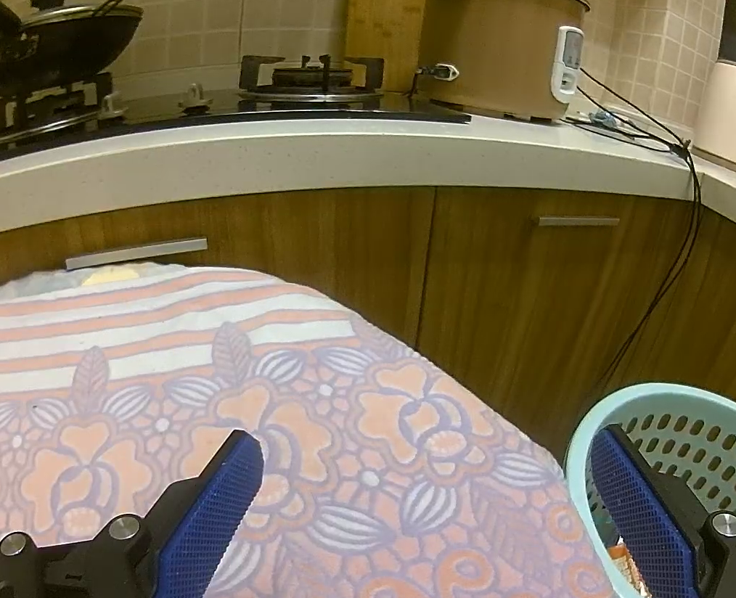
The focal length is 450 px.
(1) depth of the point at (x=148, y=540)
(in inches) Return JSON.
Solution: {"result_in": 2.7}
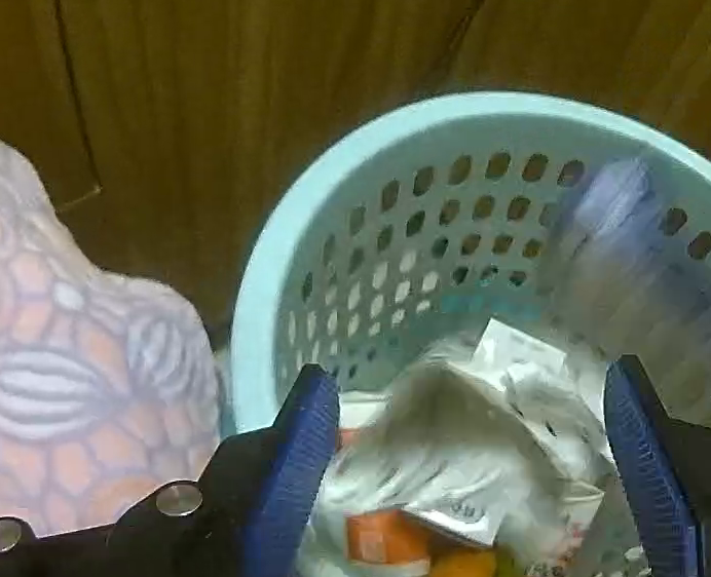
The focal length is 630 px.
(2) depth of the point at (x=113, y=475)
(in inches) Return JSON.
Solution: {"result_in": 5.3}
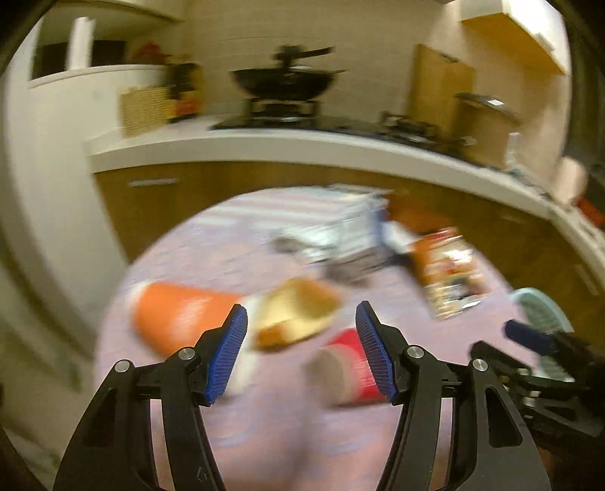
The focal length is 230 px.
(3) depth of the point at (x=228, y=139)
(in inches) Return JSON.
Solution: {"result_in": 15.3}
